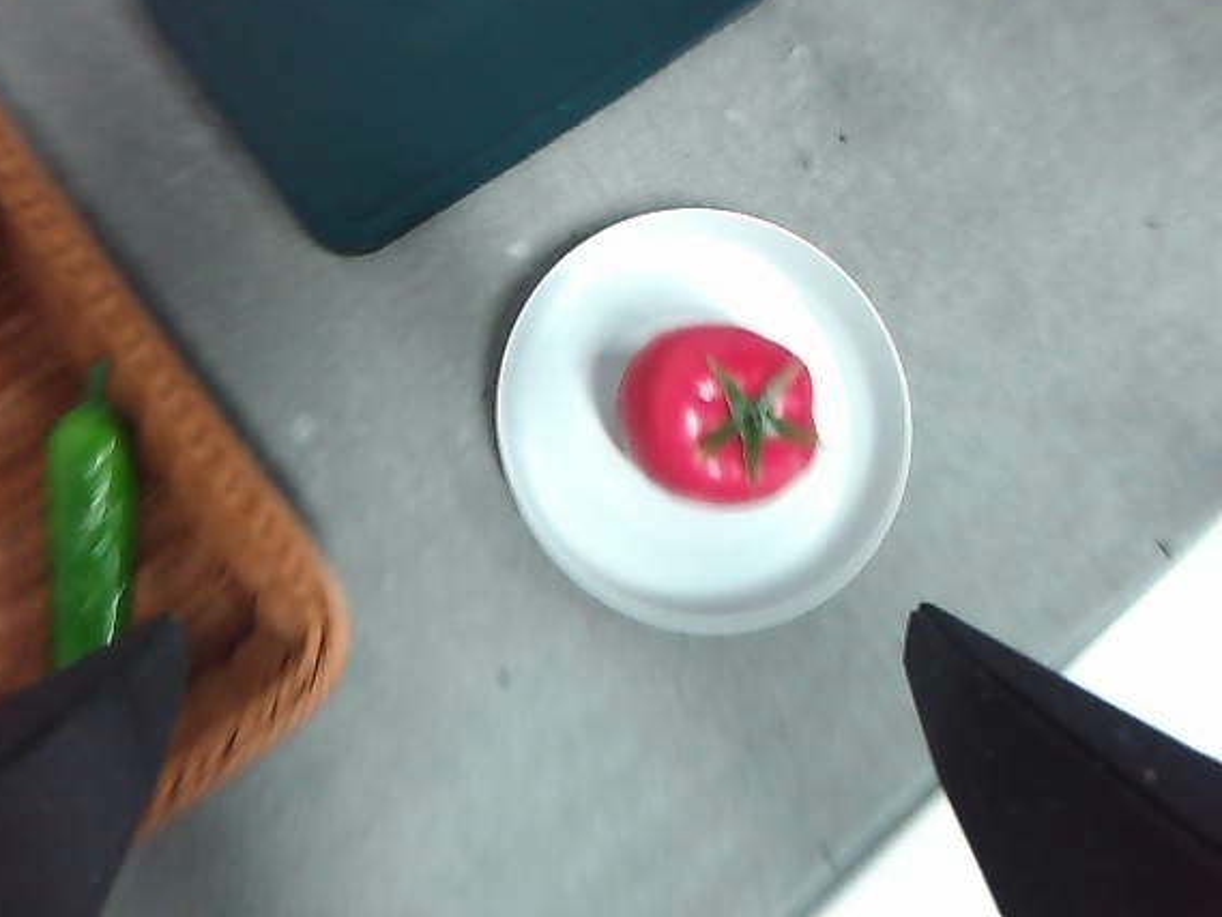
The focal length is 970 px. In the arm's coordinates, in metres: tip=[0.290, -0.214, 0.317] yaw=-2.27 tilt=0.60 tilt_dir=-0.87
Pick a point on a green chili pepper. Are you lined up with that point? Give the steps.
Green chili pepper: pixel (93, 482)
Where the gripper would land if it went straight down: (475, 637)
Gap right in the image ~ -0.142 m
Gap up in the image ~ 0.058 m
Image right, in the arm's axes = (cos(yaw), sin(yaw)) = (cos(-2.27), sin(-2.27)) = (-0.644, -0.765)
Image up, in the arm's axes = (-sin(yaw), cos(yaw)) = (0.765, -0.644)
Move = gap right * image right + gap up * image up = -0.142 * (-0.644, -0.765) + 0.058 * (0.765, -0.644) = (0.136, 0.071) m
New position = tip + move = (0.290, -0.214) + (0.136, 0.071) = (0.426, -0.143) m
Length of the move = sqrt(0.136**2 + 0.071**2) = 0.153 m
Lined up (within 0.02 m)? 0.153 >= 0.02, so no
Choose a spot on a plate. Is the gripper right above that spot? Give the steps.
Plate: pixel (679, 563)
Where the gripper would land if it went straight down: (475, 637)
Gap right in the image ~ 0.089 m
Gap up in the image ~ 0.031 m
Image right, in the arm's axes = (cos(yaw), sin(yaw)) = (cos(-2.27), sin(-2.27)) = (-0.644, -0.765)
Image up, in the arm's axes = (-sin(yaw), cos(yaw)) = (0.765, -0.644)
Move = gap right * image right + gap up * image up = 0.089 * (-0.644, -0.765) + 0.031 * (0.765, -0.644) = (-0.034, -0.088) m
New position = tip + move = (0.290, -0.214) + (-0.034, -0.088) = (0.256, -0.302) m
Length of the move = sqrt((-0.034)**2 + (-0.088)**2) = 0.094 m
Lined up (within 0.02 m)? 0.094 >= 0.02, so no
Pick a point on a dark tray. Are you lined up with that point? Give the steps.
Dark tray: pixel (394, 41)
Where the gripper would land if it went straight down: (475, 637)
Gap right in the image ~ -0.039 m
Gap up in the image ~ 0.266 m
Image right, in the arm's axes = (cos(yaw), sin(yaw)) = (cos(-2.27), sin(-2.27)) = (-0.644, -0.765)
Image up, in the arm's axes = (-sin(yaw), cos(yaw)) = (0.765, -0.644)
Move = gap right * image right + gap up * image up = -0.039 * (-0.644, -0.765) + 0.266 * (0.765, -0.644) = (0.229, -0.141) m
New position = tip + move = (0.290, -0.214) + (0.229, -0.141) = (0.519, -0.355) m
Length of the move = sqrt(0.229**2 + (-0.141)**2) = 0.269 m
Lined up (within 0.02 m)? 0.269 >= 0.02, so no
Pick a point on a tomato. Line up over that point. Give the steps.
Tomato: pixel (718, 424)
Where the gripper would land if it went straight down: (475, 637)
Gap right in the image ~ 0.091 m
Gap up in the image ~ 0.079 m
Image right, in the arm's axes = (cos(yaw), sin(yaw)) = (cos(-2.27), sin(-2.27)) = (-0.644, -0.765)
Image up, in the arm's axes = (-sin(yaw), cos(yaw)) = (0.765, -0.644)
Move = gap right * image right + gap up * image up = 0.091 * (-0.644, -0.765) + 0.079 * (0.765, -0.644) = (0.002, -0.120) m
New position = tip + move = (0.290, -0.214) + (0.002, -0.120) = (0.292, -0.334) m
Length of the move = sqrt(0.002**2 + (-0.120)**2) = 0.120 m
Lined up before the move (within 0.02 m)? 0.120 >= 0.02, so no
